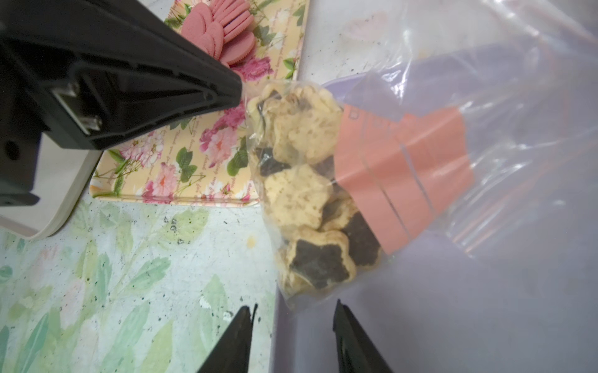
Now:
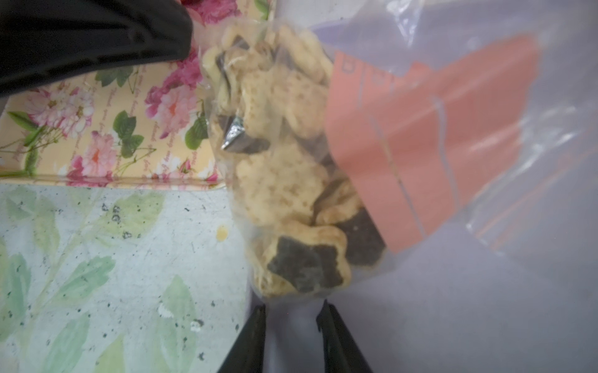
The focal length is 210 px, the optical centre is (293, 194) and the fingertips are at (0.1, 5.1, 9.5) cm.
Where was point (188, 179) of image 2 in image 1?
[228, 198]
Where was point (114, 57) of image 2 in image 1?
[193, 110]
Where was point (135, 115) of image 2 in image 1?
[191, 150]
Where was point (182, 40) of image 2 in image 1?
[236, 95]
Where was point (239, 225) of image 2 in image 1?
[265, 235]
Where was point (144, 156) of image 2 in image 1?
[197, 181]
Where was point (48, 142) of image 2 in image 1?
[131, 171]
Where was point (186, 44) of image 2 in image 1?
[238, 97]
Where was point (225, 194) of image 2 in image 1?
[255, 211]
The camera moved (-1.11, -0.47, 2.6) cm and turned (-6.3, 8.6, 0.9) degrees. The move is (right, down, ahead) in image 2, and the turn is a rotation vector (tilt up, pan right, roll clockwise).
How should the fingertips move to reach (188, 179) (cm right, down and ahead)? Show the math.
Match in image 1: (228, 198)
Lens distortion: small
With the camera's turn undone = (228, 198) rotated by (6.3, -8.6, -0.9) degrees = (191, 176)
Disparity in x = 191 - 188 = 3 px, too small to triangulate
Depth by eye ~ 13.0 cm
Right of the camera = (x - centre x) * depth / focal length = (188 - 293) * 13.0 / 210 = -6.5 cm
Down from the camera = (y - centre y) * depth / focal length = (179 - 194) * 13.0 / 210 = -0.9 cm
Offset = (right, down, depth) - fingertips = (-6.5, -0.9, 13.0) - (0.1, 5.1, 9.5) = (-6.6, -6.0, 3.5) cm
Is that point where the fingertips would close? no
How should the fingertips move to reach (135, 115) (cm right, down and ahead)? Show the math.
Match in image 1: (191, 150)
Lens distortion: small
With the camera's turn undone = (191, 150) rotated by (6.3, -8.6, -0.9) degrees = (143, 122)
Disparity in x = 143 - 135 = 8 px, too small to triangulate
Depth by eye ~ 15.2 cm
Right of the camera ~ -11.5 cm
Down from the camera ~ -5.4 cm
Offset = (right, down, depth) - fingertips = (-11.5, -5.4, 15.2) - (0.1, 5.1, 9.5) = (-11.6, -10.5, 5.7) cm
Is that point where the fingertips would close? no
